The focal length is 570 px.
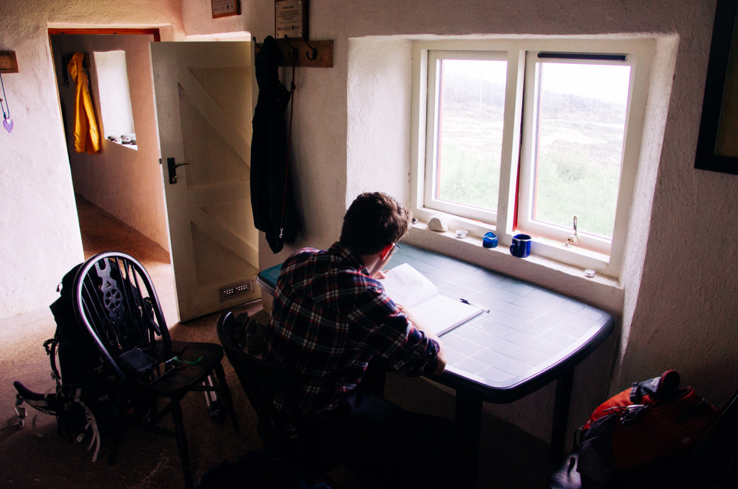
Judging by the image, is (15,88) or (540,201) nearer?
(540,201)

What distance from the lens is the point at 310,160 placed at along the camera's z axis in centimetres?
309

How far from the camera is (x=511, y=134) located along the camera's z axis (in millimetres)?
2473

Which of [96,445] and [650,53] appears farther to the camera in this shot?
[96,445]

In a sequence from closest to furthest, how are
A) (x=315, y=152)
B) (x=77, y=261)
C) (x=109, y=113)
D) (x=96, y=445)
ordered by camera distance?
(x=96, y=445)
(x=315, y=152)
(x=77, y=261)
(x=109, y=113)

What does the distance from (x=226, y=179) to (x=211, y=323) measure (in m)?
0.92

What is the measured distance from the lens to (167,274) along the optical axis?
4.41 meters

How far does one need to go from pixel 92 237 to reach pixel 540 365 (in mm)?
4677

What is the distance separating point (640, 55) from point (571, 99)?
34 cm

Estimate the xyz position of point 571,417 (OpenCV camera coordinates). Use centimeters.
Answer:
(84, 72, 236)

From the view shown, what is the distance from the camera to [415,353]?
1.61 m

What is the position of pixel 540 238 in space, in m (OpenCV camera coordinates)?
(0.76, -0.03, 2.53)

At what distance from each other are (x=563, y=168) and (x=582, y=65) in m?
0.42

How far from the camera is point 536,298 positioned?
2.26m

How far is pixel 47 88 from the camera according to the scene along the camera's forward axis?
350 centimetres

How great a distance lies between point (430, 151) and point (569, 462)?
1.69 metres

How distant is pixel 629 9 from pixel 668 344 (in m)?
1.09

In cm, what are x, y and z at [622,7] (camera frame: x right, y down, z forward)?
(79, -74, 177)

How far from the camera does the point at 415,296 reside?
2193 mm

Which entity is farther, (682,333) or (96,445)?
(96,445)

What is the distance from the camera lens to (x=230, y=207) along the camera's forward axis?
3.65 metres

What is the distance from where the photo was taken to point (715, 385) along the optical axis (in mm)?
1806

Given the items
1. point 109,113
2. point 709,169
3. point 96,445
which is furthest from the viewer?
point 109,113
